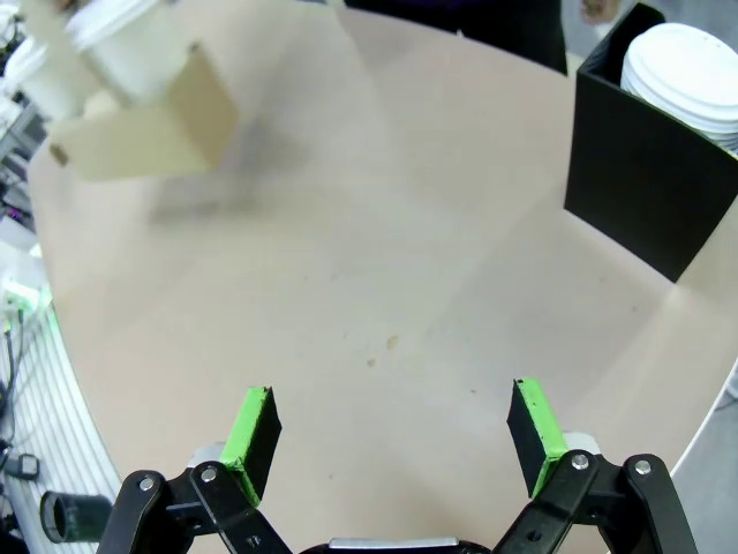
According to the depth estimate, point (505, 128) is 36cm from the camera.
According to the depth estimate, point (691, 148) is 16cm from the camera.
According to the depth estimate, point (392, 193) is 37cm from the camera.
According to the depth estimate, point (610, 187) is 24cm from the camera.
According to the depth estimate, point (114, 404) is 38cm from the camera.
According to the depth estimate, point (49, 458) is 57cm from the camera.
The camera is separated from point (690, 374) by 23cm.
